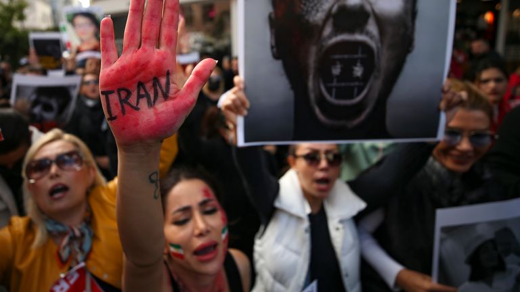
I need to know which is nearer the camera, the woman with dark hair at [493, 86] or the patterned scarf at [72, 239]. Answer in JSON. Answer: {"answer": "patterned scarf"}
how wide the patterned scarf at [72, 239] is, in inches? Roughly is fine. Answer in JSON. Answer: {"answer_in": 5}
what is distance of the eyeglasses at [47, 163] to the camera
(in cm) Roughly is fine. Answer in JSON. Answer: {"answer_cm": 126}
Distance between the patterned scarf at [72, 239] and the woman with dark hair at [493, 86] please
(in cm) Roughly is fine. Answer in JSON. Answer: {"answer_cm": 180}
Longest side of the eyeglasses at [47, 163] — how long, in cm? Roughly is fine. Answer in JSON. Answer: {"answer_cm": 14}
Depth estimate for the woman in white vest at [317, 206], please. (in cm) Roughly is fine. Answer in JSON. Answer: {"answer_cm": 144}
